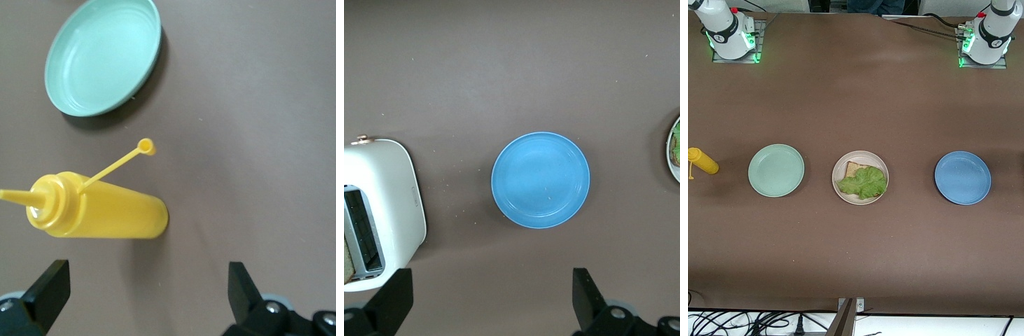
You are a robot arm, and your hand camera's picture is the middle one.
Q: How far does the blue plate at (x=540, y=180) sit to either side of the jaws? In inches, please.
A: 2.8 in right, roughly.
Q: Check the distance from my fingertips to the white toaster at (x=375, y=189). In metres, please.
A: 0.297 m.
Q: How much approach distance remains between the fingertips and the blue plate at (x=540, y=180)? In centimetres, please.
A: That'd be 39.6 cm.
